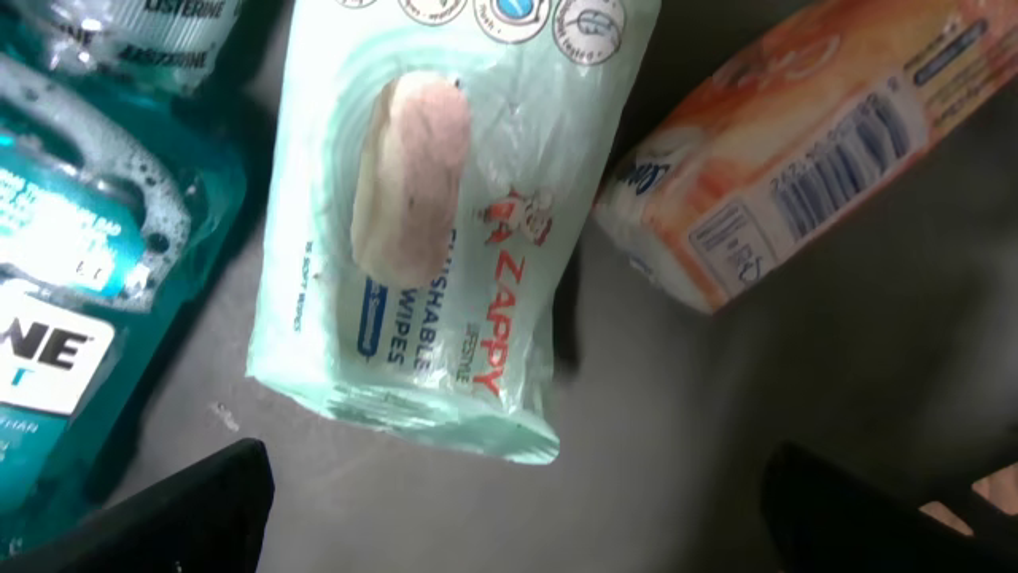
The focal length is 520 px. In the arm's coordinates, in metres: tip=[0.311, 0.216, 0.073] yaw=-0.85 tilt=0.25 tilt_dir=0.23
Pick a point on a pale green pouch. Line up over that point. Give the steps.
Pale green pouch: pixel (419, 363)
Spot straight below the gripper: (495, 414)
Error right in the picture: about -0.016 m
Error up in the picture: about 0.013 m
Picture right, in the arm's axes = (cos(yaw), sin(yaw)) = (cos(-0.85), sin(-0.85)) = (0.660, -0.751)
Picture up, in the arm's axes = (-sin(yaw), cos(yaw)) = (0.751, 0.660)
Move = error right * picture right + error up * picture up = -0.016 * (0.660, -0.751) + 0.013 * (0.751, 0.660) = (-0.001, 0.021) m
Target = tip + move = (0.311, 0.216) + (-0.001, 0.021) = (0.310, 0.237) m
Length of the move = sqrt((-0.001)^2 + 0.021^2) = 0.021 m
Lined up already (within 0.02 m)? 0.021 >= 0.02, so no
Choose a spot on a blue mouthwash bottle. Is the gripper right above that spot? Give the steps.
Blue mouthwash bottle: pixel (121, 172)
Spot straight below the gripper: (495, 414)
Error right in the picture: about -0.071 m
Error up in the picture: about 0.053 m
Picture right, in the arm's axes = (cos(yaw), sin(yaw)) = (cos(-0.85), sin(-0.85)) = (0.660, -0.751)
Picture up, in the arm's axes = (-sin(yaw), cos(yaw)) = (0.751, 0.660)
Move = error right * picture right + error up * picture up = -0.071 * (0.660, -0.751) + 0.053 * (0.751, 0.660) = (-0.007, 0.088) m
Target = tip + move = (0.311, 0.216) + (-0.007, 0.088) = (0.304, 0.304) m
Length of the move = sqrt((-0.007)^2 + 0.088^2) = 0.088 m
Lined up (within 0.02 m)? 0.088 >= 0.02, so no
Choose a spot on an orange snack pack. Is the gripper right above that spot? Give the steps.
Orange snack pack: pixel (832, 104)
Spot straight below the gripper: (495, 414)
Error right in the picture: about 0.056 m
Error up in the picture: about 0.067 m
Picture right, in the arm's axes = (cos(yaw), sin(yaw)) = (cos(-0.85), sin(-0.85)) = (0.660, -0.751)
Picture up, in the arm's axes = (-sin(yaw), cos(yaw)) = (0.751, 0.660)
Move = error right * picture right + error up * picture up = 0.056 * (0.660, -0.751) + 0.067 * (0.751, 0.660) = (0.087, 0.002) m
Target = tip + move = (0.311, 0.216) + (0.087, 0.002) = (0.398, 0.218) m
Length of the move = sqrt(0.087^2 + 0.002^2) = 0.087 m
Lined up (within 0.02 m)? 0.087 >= 0.02, so no
